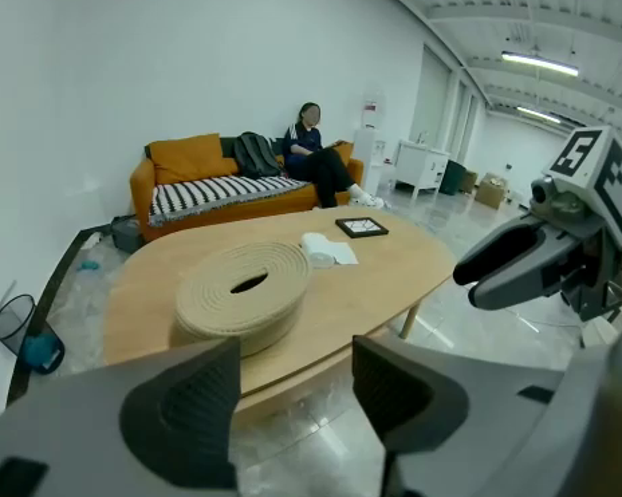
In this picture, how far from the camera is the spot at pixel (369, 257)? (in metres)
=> Roughly 0.533m.
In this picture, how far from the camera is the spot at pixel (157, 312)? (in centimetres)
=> Looks like 29.7cm.
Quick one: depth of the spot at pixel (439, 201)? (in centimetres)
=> 291.7cm.
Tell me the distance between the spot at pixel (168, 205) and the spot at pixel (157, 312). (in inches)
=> The distance is about 33.7in.
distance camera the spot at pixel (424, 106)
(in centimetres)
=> It's 274.5cm away.
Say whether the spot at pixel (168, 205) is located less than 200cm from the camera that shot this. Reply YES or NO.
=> YES.
